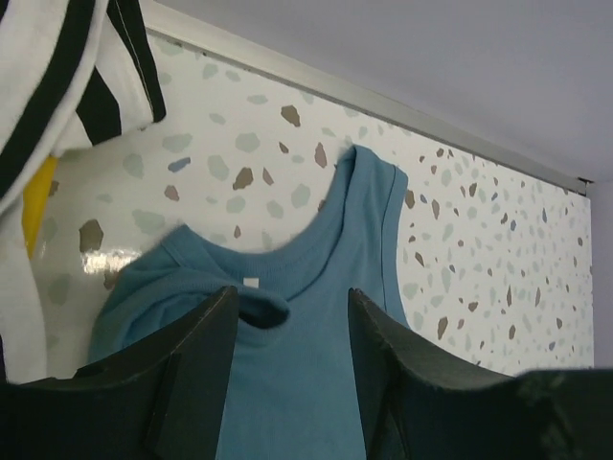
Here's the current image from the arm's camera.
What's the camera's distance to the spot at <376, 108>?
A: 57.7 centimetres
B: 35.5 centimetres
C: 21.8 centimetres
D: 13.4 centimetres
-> B
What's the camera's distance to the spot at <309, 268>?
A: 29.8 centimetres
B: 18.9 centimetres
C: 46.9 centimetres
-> A
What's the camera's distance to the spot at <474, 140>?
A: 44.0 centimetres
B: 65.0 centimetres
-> A
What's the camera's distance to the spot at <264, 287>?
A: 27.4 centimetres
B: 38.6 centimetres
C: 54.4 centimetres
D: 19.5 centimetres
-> A
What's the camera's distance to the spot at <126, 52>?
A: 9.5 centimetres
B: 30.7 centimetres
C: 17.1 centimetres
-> C
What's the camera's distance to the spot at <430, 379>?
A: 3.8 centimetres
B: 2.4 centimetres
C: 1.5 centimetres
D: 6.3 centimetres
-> D
